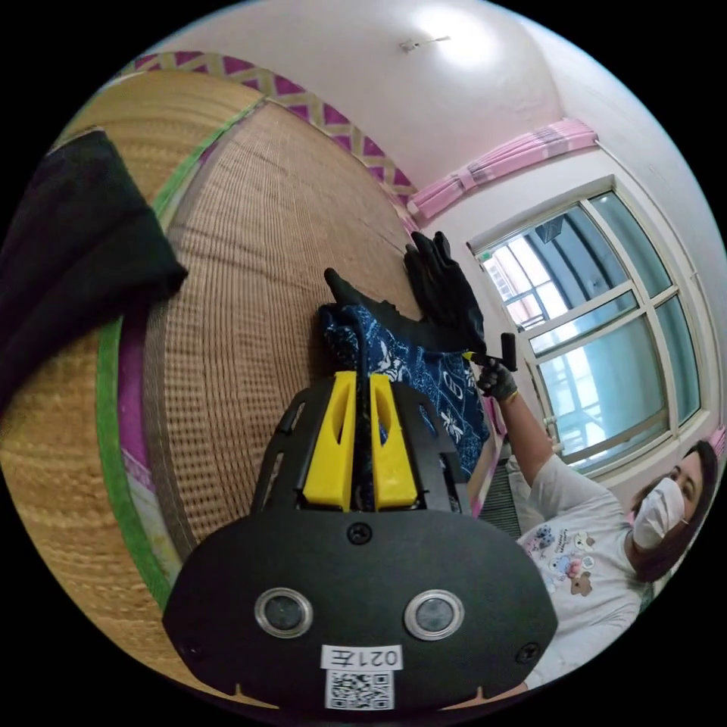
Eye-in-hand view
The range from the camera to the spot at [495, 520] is 1.16 m.
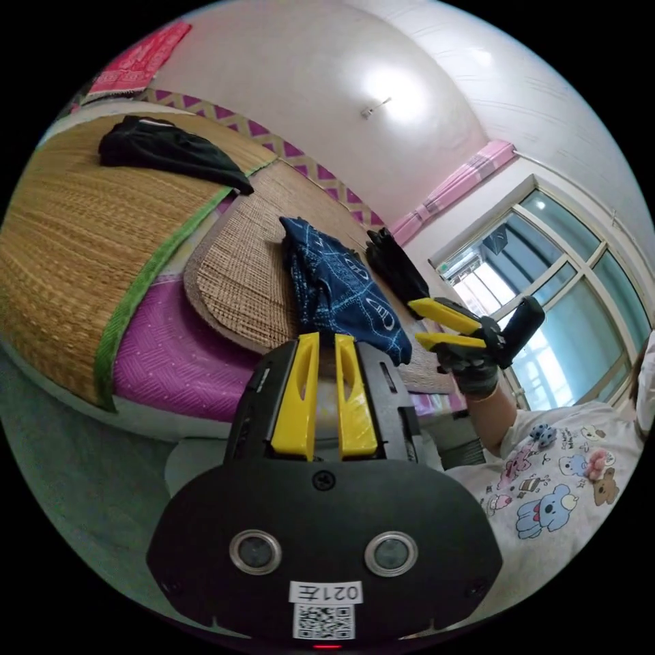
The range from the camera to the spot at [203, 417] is 0.15 m.
